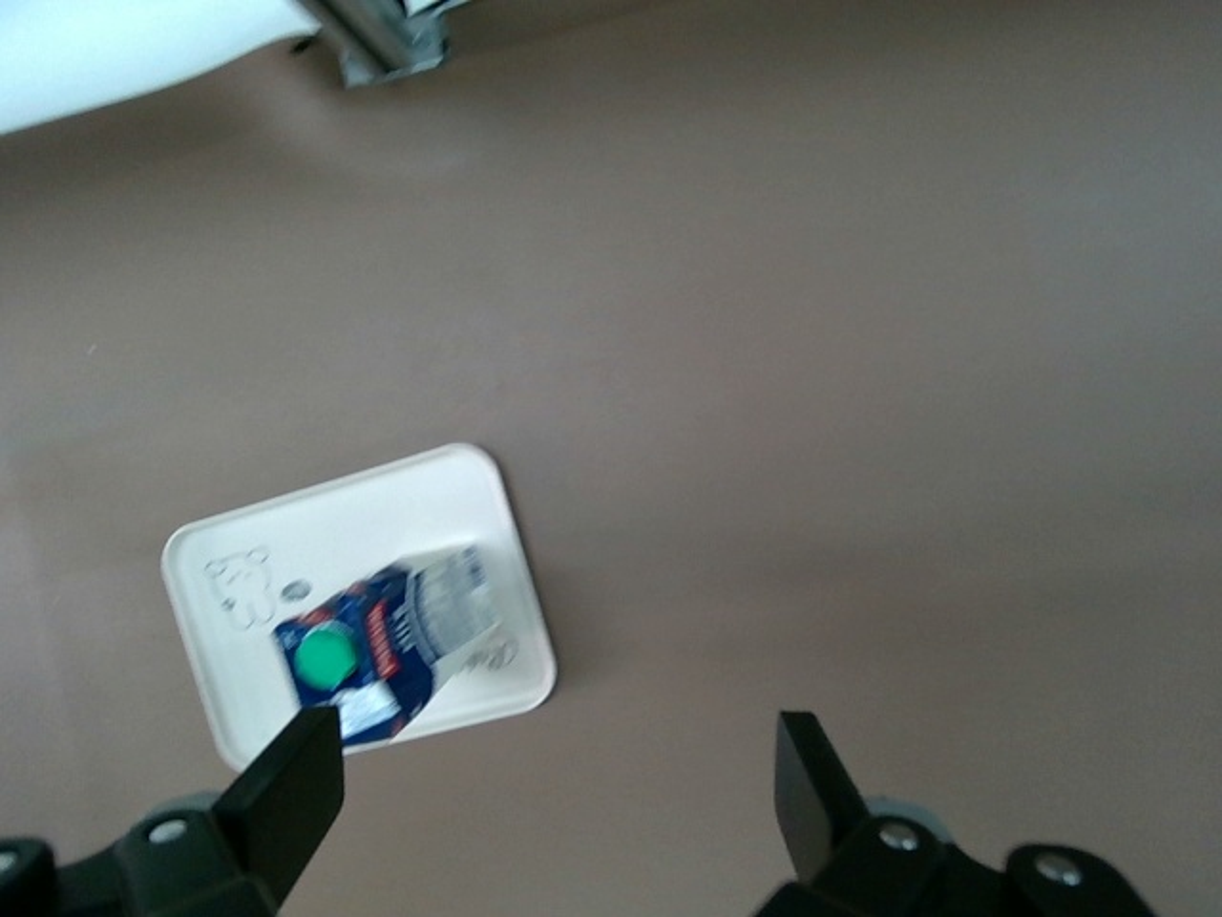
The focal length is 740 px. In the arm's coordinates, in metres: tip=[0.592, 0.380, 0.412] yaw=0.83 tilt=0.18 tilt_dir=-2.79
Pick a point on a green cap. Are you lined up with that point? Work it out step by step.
Green cap: at (325, 660)
Spot straight below the gripper: (682, 520)
Offset right in the picture ≈ -0.189 m
Offset up in the picture ≈ -0.058 m
Picture right, in the arm's axes = (cos(yaw), sin(yaw)) = (cos(0.83), sin(0.83)) = (0.675, 0.738)
Picture up, in the arm's axes = (-sin(yaw), cos(yaw)) = (-0.738, 0.675)
Move = offset right · picture right + offset up · picture up = -0.189 · (0.675, 0.738) + (-0.058) · (-0.738, 0.675) = (-0.085, -0.179) m
Target = tip + move = (0.592, 0.380) + (-0.085, -0.179) = (0.507, 0.201) m
Distance to move = √((-0.085)² + (-0.179)²) = 0.198 m
Lined up (within 0.02 m)? 0.198 ≥ 0.02, so no
